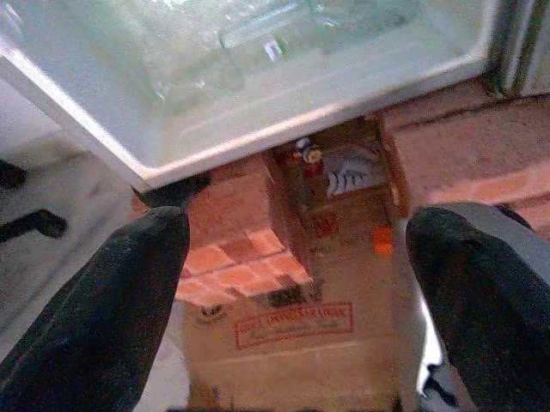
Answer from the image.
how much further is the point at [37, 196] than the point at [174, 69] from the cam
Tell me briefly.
Approximately 448 millimeters.
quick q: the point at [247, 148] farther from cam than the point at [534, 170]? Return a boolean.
True
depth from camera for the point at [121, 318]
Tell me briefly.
Looks like 62 millimeters.
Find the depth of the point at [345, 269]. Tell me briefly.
Somewhere near 515 millimeters.
